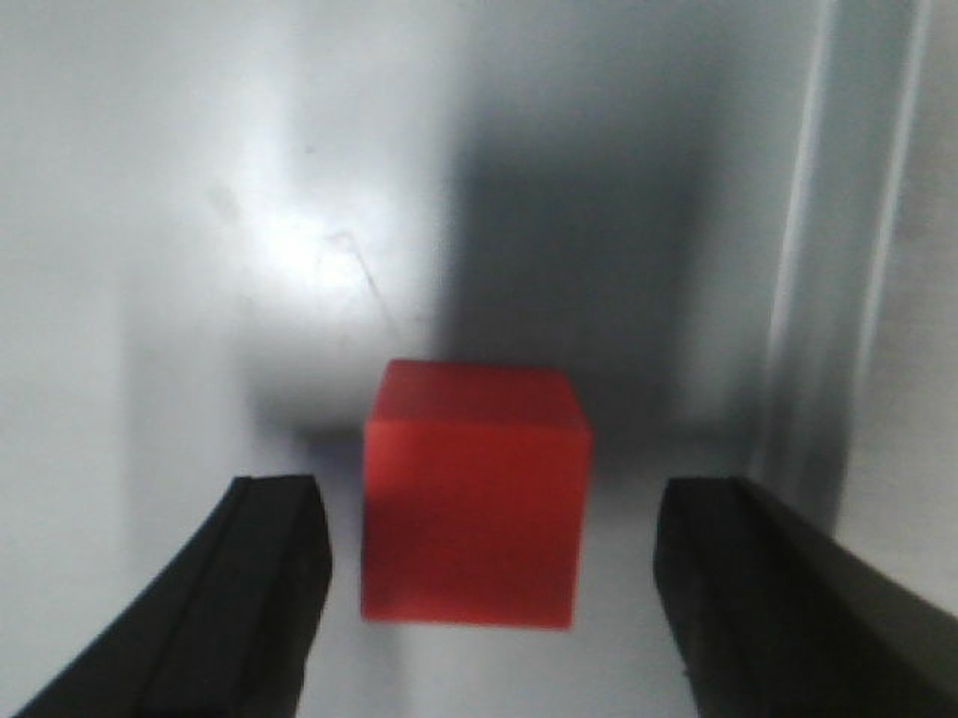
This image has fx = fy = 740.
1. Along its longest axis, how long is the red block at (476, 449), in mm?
Probably 49 mm.
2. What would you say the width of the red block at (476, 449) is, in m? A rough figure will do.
0.03 m, roughly.
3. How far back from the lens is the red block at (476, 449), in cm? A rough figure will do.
It's about 11 cm away.
